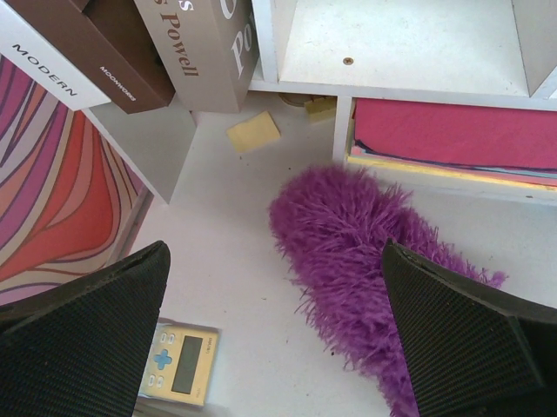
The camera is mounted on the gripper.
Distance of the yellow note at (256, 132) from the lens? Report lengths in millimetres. 547 millimetres
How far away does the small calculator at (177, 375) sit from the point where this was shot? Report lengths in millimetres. 382 millimetres
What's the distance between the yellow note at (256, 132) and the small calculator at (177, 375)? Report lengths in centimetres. 36.0 centimetres
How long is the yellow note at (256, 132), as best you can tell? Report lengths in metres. 0.074 metres
